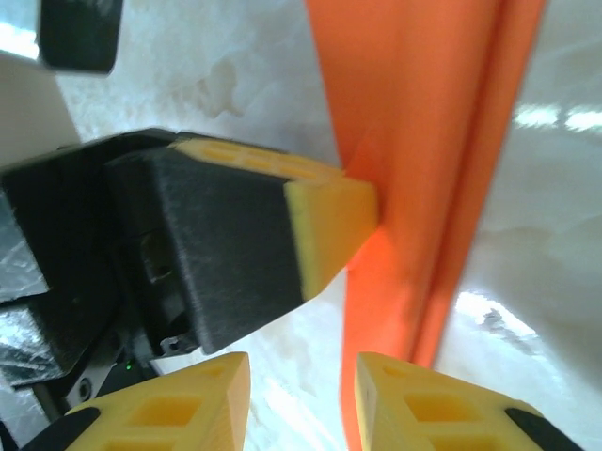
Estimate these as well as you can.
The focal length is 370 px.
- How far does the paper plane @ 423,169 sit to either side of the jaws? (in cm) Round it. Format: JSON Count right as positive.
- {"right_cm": 3}
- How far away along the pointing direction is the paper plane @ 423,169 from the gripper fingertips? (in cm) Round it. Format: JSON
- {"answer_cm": 3}
